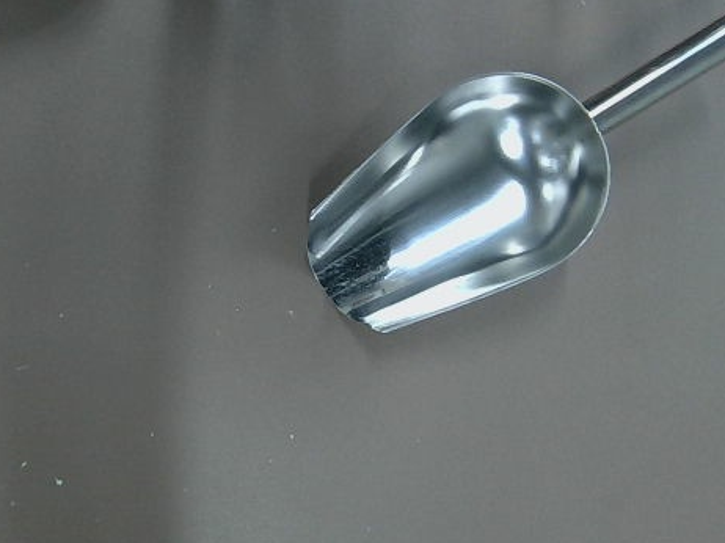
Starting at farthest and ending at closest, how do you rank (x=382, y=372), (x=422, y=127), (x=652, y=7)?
(x=652, y=7) > (x=382, y=372) > (x=422, y=127)

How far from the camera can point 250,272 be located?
36.4cm

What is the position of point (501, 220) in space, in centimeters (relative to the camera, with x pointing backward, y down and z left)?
(-35.4, -2.4, -6.6)

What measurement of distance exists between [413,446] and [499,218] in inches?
4.81

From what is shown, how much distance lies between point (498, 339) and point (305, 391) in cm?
10.3

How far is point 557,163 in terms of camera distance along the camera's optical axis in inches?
13.78

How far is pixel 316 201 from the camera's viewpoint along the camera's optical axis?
37.0 cm

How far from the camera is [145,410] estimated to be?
355mm

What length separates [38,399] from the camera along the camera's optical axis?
34.8 centimetres

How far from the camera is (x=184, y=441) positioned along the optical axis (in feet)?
1.171

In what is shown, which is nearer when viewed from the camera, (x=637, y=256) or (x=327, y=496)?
(x=327, y=496)

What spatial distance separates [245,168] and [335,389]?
12.1cm

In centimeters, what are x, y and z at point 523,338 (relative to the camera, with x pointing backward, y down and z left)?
(-38.0, 3.4, -8.2)

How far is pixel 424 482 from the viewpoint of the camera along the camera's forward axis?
1.219ft

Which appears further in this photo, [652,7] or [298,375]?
[652,7]

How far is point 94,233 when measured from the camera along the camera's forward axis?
0.354 metres

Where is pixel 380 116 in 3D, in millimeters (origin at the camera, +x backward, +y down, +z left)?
(-375, -80, -9)

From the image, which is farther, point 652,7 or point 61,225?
point 652,7

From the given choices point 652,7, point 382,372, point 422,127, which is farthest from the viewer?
point 652,7

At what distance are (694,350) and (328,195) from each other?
20.8cm

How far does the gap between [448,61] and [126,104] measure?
166 millimetres

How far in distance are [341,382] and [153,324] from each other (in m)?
0.099

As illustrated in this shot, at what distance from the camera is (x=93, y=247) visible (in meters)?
0.354
